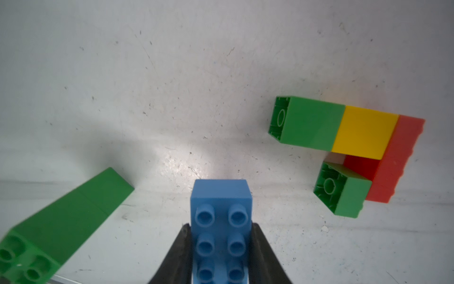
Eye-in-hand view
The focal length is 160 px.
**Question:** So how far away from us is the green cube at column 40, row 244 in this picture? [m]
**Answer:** 0.085 meters

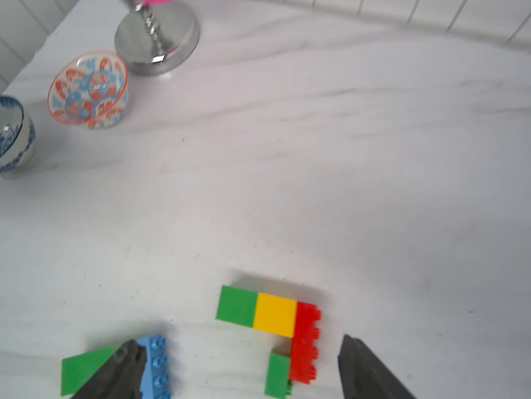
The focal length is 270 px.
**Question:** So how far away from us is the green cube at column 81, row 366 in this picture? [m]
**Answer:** 0.272 meters

